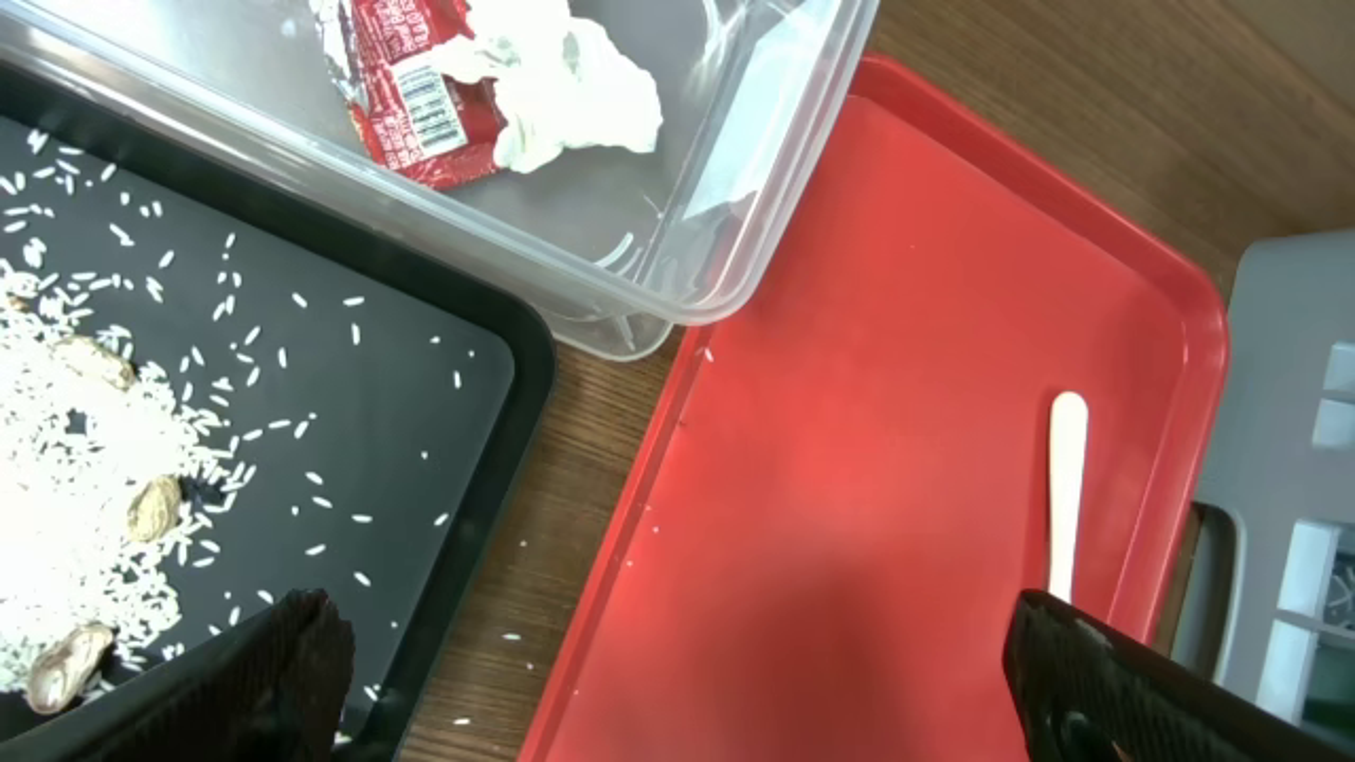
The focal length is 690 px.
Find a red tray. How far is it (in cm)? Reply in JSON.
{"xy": [826, 549], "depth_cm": 31.3}
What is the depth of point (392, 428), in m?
0.25
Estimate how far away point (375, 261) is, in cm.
24.0
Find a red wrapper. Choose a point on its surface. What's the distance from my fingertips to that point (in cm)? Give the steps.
Where the fingertips would meet: at (672, 626), depth ≈ 9.5 cm
Red wrapper: at (430, 119), depth ≈ 24.3 cm
Ahead = object depth - fingertip depth = 24.3 - 9.5 = 14.8 cm
Right of the fingertips ≈ -8.7 cm
Down from the fingertips ≈ -12.8 cm
Straight-line distance = sqrt(ahead^2 + right^2 + down^2) = sqrt(14.8^2 + (-8.7)^2 + (-12.8)^2) = 21.4 cm
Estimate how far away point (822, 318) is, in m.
0.31
